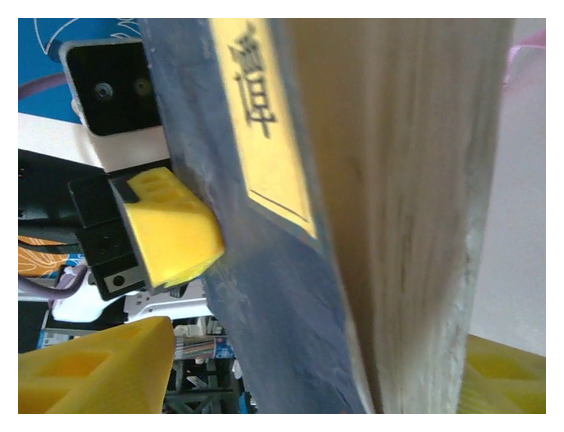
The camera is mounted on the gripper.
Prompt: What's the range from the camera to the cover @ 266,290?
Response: Around 0.085 metres.

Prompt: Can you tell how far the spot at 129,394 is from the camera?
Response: Around 0.066 metres.

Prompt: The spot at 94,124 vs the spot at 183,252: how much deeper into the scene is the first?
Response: Around 0.041 metres.

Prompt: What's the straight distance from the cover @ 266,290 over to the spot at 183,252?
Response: Around 0.046 metres.

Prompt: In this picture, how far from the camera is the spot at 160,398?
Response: Around 0.082 metres.

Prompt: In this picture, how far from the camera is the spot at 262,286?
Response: Around 0.086 metres.

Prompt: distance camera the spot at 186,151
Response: Around 0.117 metres.

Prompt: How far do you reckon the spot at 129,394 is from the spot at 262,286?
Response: Around 0.038 metres.

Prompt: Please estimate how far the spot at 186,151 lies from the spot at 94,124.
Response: Around 0.074 metres.

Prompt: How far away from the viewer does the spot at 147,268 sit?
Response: Around 0.123 metres.

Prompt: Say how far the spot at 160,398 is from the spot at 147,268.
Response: Around 0.053 metres.

